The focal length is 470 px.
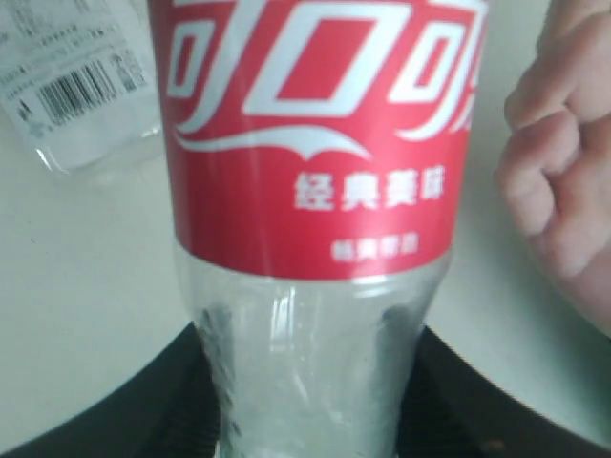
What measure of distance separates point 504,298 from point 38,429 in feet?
0.811

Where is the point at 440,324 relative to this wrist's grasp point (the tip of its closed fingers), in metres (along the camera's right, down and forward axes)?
(0.070, 0.026, 0.126)

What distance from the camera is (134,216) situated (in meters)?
0.236

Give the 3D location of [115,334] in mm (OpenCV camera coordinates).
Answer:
(-95, 62, 238)

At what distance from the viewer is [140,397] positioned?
6.8 cm

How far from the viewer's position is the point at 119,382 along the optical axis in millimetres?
240

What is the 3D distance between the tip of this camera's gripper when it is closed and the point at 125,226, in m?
0.150

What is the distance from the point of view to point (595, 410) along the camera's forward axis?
25.2cm

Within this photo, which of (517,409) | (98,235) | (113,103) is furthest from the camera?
(98,235)

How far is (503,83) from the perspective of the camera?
24.6cm

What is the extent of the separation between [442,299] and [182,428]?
200mm

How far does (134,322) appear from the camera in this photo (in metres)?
0.239

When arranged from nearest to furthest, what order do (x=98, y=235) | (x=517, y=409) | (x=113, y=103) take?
(x=517, y=409), (x=113, y=103), (x=98, y=235)

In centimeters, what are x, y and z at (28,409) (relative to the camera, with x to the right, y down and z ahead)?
(-13.8, 10.0, 23.8)

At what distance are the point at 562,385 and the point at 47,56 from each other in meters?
0.283

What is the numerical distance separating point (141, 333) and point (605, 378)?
0.801ft

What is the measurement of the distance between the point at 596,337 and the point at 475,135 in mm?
124

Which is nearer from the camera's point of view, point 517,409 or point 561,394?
point 517,409

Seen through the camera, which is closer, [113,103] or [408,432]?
[408,432]

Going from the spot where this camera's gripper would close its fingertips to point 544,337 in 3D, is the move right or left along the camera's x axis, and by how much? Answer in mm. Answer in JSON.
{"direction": "right", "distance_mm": 125}

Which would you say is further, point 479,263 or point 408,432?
point 479,263

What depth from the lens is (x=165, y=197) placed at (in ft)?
0.778

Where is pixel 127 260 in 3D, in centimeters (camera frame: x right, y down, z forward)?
(-8.9, 2.5, 23.7)

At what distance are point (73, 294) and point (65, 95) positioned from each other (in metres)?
0.110

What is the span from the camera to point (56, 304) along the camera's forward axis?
236 millimetres

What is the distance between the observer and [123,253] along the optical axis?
9.32 inches

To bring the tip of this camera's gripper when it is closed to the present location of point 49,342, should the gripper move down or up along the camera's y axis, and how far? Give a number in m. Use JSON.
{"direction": "down", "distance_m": 0.032}
